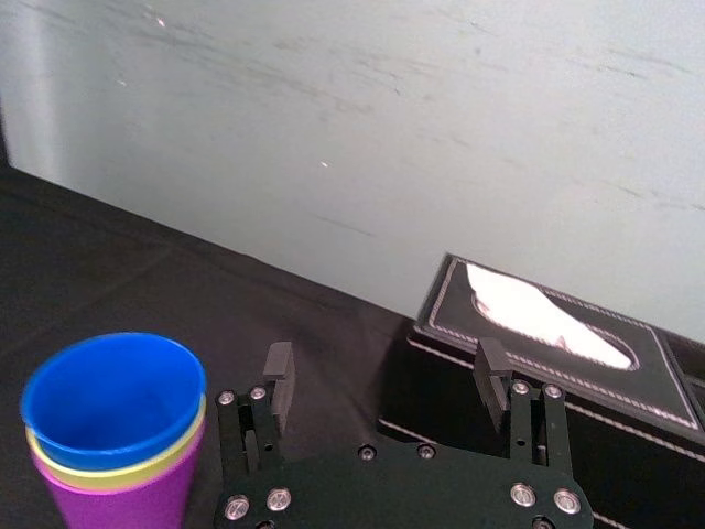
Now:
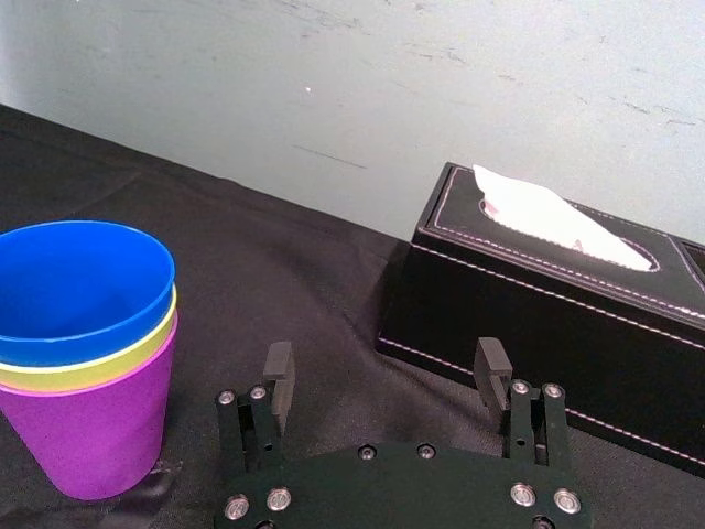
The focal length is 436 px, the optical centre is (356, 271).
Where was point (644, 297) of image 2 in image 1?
[620, 397]
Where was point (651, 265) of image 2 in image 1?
[631, 362]
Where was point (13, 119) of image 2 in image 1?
[61, 197]
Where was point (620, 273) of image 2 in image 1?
[599, 372]
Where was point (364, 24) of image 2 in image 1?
[376, 111]
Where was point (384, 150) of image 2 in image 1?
[394, 221]
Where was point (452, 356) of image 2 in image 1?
[445, 438]
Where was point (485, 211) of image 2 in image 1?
[477, 306]
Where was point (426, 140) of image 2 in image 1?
[433, 213]
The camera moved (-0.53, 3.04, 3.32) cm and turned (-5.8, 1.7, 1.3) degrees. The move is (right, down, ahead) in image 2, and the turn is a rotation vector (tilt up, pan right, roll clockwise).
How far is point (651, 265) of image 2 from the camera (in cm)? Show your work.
Same point in image 1: (631, 362)
Lens distortion: small
Corrected for the turn = (631, 362) rotated by (5.8, -1.7, -1.3) degrees = (611, 310)
Disparity in y = 310 - 265 = 45 px
Pixels from centre = 310 - 271 = 39 px
Depth = (focal length × move down - pixels from centre × move ahead) / disparity = (436 × 3.04 - 39 × 3.32) / 45 = (1325.44 - 129.48) / 45 = 1195.96 / 45 = 26.6 cm
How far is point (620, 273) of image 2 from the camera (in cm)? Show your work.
Same point in image 1: (599, 372)
Lens distortion: small
Corrected for the turn = (599, 372) rotated by (5.8, -1.7, -1.3) degrees = (580, 320)
Disparity in y = 320 - 273 = 47 px
Pixels from centre = 320 - 271 = 49 px
Depth = (focal length × move down - pixels from centre × move ahead) / disparity = (436 × 3.04 - 49 × 3.32) / 47 = (1325.44 - 162.68) / 47 = 1162.76 / 47 = 24.7 cm
